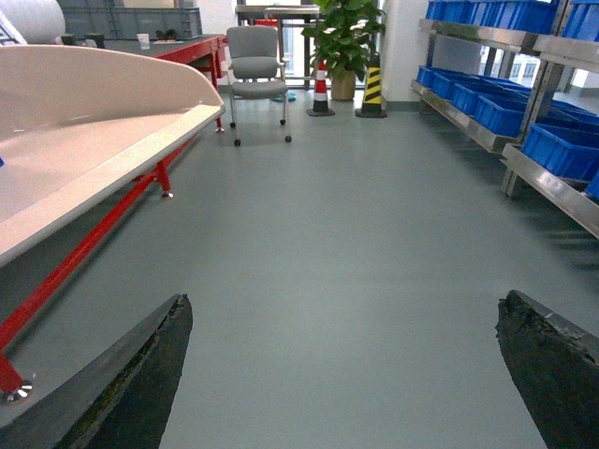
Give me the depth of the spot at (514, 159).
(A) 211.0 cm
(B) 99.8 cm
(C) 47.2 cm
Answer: A
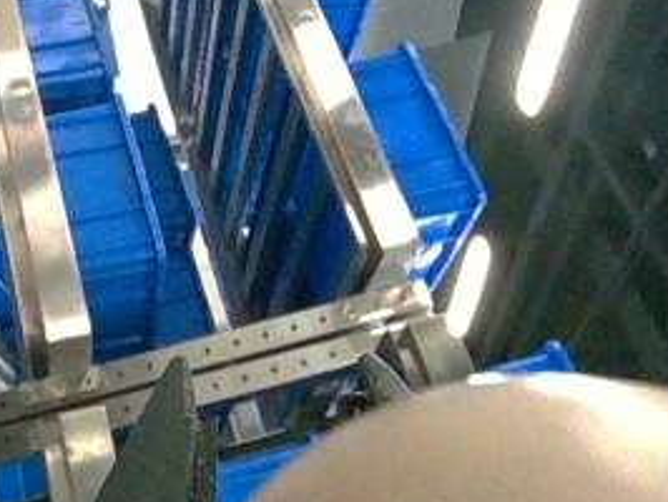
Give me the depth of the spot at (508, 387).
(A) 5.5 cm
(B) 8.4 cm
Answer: B
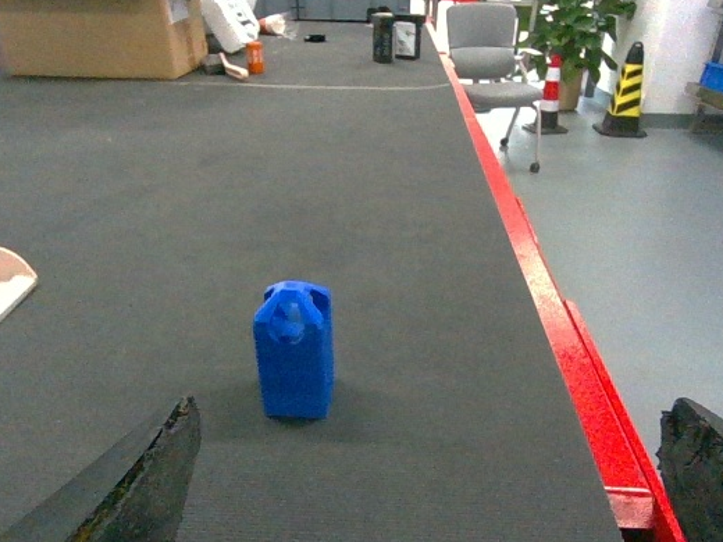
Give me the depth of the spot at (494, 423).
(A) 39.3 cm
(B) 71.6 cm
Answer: A
